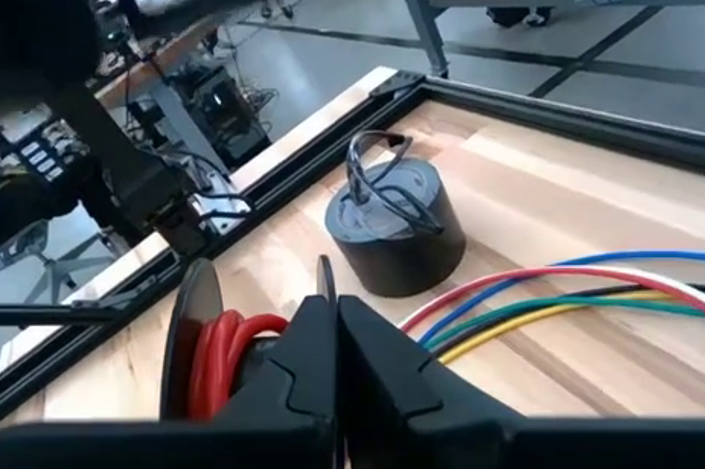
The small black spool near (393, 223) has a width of 4 inches.
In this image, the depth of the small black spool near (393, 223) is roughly 15 inches.
